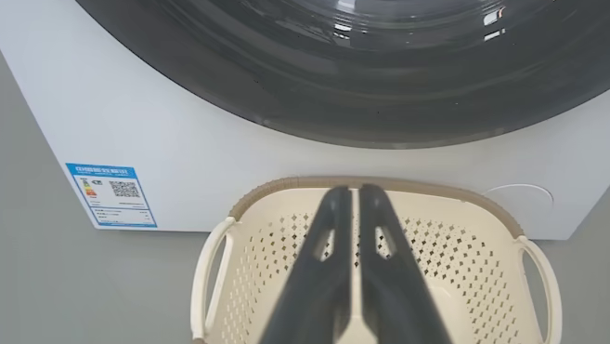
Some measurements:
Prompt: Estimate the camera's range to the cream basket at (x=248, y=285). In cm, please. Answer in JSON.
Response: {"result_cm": 49.1}

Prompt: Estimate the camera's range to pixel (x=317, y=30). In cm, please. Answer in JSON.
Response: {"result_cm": 32.7}

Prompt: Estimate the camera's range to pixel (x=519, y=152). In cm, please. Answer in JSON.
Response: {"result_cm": 43.0}

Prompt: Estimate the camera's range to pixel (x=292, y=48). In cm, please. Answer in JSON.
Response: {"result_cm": 32.5}

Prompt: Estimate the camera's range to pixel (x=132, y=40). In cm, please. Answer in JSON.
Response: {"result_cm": 31.9}

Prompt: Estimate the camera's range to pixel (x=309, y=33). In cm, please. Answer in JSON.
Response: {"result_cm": 32.5}

